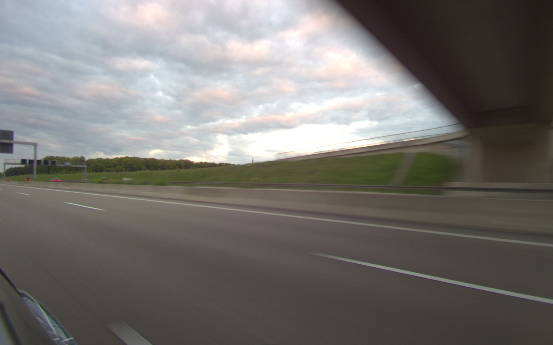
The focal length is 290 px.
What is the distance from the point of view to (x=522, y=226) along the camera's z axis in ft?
23.1

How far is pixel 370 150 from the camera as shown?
38.9 m

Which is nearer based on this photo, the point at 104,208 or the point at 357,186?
the point at 104,208

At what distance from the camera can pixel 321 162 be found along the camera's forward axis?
41.8 meters

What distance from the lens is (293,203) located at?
39.2 ft

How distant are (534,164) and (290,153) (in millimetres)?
30590

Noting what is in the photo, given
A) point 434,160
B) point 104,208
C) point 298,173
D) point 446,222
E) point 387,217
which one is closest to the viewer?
point 446,222

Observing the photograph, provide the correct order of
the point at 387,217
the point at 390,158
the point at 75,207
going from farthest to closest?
the point at 390,158 → the point at 75,207 → the point at 387,217

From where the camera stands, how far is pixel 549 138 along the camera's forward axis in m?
23.6

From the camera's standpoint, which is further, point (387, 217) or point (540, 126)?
point (540, 126)

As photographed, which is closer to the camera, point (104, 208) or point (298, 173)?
point (104, 208)

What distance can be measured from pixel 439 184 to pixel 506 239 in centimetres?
2412

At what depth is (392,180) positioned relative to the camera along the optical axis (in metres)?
31.1

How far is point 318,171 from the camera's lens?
4015 centimetres

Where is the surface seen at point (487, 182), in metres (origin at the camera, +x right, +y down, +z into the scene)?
(18.82, 0.97, 25.08)

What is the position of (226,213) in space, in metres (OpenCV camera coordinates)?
(-1.84, 1.65, 11.69)

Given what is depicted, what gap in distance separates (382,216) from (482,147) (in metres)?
22.6

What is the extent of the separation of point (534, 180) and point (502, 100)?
10403 millimetres

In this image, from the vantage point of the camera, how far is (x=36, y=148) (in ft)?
175

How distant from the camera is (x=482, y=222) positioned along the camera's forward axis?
7612 mm

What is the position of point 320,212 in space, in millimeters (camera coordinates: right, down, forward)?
(1842, 1498, 10861)

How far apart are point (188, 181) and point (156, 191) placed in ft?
126

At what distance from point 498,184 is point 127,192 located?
101ft
